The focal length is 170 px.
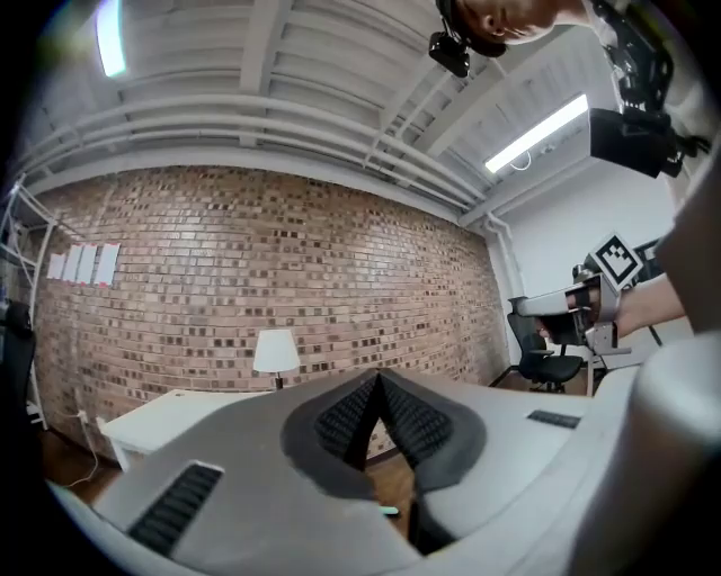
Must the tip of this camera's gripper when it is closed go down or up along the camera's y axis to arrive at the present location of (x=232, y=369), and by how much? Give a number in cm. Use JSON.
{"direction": "down", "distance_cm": 41.0}

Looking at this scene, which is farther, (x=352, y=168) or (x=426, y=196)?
(x=426, y=196)

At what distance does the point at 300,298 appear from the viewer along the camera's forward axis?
39.43 inches

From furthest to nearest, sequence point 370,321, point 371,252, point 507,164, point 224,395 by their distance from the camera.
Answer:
1. point 507,164
2. point 371,252
3. point 370,321
4. point 224,395

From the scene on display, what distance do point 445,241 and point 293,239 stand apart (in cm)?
164.0

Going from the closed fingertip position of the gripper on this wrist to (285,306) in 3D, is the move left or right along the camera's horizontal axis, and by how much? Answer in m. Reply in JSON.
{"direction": "left", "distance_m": 0.495}

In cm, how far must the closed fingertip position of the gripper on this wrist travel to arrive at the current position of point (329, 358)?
100.0

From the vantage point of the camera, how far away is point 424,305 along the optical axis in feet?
4.760

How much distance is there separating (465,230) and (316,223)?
2126 mm

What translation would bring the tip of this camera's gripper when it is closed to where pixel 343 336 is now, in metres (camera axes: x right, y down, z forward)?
(-0.165, 0.287, 0.956)

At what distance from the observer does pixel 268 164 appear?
3.529 feet

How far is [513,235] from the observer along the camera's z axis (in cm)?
197.5

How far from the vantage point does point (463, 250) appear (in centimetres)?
202.1

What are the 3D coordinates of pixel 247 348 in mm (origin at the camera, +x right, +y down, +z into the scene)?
(-664, 353, 792)

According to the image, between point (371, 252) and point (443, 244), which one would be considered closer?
point (371, 252)

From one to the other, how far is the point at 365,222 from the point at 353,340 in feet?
3.110

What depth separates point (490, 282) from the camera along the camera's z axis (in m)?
2.197

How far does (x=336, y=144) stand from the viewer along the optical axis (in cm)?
128.7

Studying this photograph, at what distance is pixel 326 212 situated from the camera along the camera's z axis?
122.6cm

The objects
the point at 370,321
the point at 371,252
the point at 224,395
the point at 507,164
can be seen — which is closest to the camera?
the point at 224,395

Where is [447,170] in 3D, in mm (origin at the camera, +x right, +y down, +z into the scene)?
(798, -1139, 1400)

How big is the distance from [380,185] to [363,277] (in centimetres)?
104.3

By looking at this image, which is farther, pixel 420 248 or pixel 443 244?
pixel 443 244

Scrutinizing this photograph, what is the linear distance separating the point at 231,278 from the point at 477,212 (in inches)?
103.76

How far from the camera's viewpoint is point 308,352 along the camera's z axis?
0.942 meters

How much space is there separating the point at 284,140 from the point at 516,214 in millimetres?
2972

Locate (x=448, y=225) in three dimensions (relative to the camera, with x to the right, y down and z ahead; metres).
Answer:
(1.055, -0.769, 2.004)
